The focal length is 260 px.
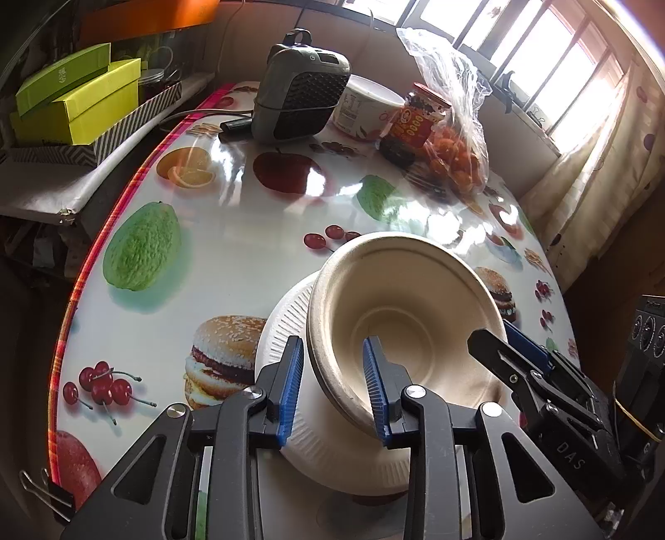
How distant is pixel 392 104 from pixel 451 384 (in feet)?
1.222

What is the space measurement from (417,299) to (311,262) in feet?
0.316

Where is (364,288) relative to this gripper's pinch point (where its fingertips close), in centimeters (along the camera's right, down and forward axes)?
(2.1, -2.9, 2.9)

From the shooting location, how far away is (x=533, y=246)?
42.4 cm

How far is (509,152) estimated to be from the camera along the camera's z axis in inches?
21.81

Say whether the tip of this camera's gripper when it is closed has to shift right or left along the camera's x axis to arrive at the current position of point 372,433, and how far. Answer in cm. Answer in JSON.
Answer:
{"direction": "right", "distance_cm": 1.9}

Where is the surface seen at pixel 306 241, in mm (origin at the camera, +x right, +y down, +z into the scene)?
(-22, -35, 232)

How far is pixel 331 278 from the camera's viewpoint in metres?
0.132

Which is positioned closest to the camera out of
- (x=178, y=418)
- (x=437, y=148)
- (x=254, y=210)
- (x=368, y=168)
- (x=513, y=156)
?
(x=178, y=418)

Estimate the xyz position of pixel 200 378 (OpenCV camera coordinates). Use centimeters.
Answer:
(-8.8, 6.7, 14.7)

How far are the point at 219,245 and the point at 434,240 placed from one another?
24.7cm

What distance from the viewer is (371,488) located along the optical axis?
11.8 cm

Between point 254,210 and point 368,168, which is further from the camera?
point 368,168

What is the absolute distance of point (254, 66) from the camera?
411 mm

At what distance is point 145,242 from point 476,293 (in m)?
0.265

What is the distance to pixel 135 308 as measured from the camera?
5.86 inches

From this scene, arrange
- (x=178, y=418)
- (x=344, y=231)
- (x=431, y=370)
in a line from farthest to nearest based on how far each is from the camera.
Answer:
(x=344, y=231), (x=431, y=370), (x=178, y=418)

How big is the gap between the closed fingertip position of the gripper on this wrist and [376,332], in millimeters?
51

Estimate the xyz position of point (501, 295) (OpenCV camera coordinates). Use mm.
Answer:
(240, 23, 301)

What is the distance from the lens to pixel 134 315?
5.77 inches

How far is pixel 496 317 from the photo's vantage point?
149mm

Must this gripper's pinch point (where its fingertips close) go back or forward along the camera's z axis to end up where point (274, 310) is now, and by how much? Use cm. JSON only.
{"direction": "forward", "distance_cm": 3.8}

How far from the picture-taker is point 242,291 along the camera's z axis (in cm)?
18.8

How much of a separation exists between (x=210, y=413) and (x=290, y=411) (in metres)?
0.028

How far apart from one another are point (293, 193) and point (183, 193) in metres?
0.115

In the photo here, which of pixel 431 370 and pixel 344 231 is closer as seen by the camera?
pixel 431 370
